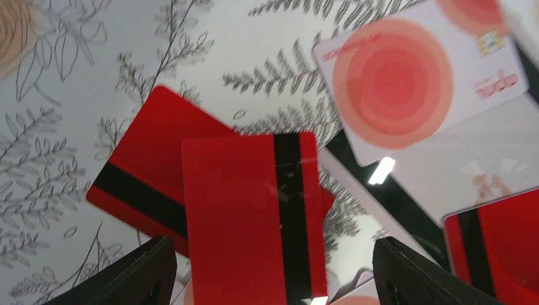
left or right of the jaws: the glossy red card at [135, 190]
Left.
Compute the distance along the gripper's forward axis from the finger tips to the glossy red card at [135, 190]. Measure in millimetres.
18 millimetres.
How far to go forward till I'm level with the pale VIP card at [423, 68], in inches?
2 inches.
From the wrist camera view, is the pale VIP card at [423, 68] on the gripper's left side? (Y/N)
N.
